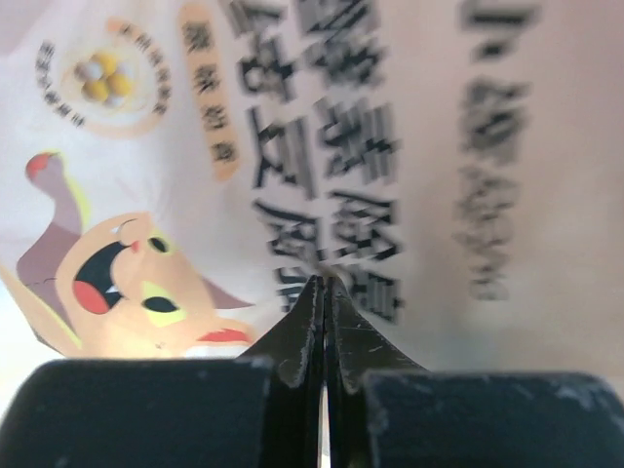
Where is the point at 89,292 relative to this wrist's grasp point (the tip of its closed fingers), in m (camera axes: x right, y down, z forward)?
(-0.094, 0.004, 0.021)

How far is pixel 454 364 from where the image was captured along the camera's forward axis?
13.1cm

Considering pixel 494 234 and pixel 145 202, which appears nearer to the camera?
pixel 494 234

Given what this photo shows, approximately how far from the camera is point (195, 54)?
124mm

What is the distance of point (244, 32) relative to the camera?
0.378 feet

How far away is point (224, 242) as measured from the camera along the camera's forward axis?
0.494 ft

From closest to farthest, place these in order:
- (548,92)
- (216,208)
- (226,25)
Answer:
(548,92)
(226,25)
(216,208)

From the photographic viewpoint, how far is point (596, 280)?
0.108 m

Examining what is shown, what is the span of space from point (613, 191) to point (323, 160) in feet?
0.249

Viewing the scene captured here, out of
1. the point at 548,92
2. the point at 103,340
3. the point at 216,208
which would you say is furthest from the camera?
the point at 103,340

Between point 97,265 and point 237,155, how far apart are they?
76 mm

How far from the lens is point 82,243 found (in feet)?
0.526

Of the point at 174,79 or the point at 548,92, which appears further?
the point at 174,79

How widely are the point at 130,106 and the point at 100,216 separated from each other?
0.043 meters

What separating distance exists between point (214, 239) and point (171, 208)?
0.019m

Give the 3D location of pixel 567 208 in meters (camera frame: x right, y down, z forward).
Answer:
(0.065, -0.007, 0.104)

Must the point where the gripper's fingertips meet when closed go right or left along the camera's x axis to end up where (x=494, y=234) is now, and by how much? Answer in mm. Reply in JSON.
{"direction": "right", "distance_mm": 44}

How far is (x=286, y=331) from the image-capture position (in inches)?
3.74

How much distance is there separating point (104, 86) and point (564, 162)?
5.34 inches

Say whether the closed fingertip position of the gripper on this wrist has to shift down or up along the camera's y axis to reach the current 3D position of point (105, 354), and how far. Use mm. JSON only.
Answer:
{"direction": "down", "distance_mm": 33}

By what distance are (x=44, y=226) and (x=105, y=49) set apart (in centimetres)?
7.2

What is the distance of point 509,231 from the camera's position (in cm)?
10.9

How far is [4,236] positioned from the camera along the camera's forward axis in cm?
16.4

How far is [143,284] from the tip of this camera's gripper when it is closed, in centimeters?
7.3

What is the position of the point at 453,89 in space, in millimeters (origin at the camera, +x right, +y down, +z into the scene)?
(34, -35, 100)

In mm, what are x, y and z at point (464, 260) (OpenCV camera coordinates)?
(43, 7, 116)

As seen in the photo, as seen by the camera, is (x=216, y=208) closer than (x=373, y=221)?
No
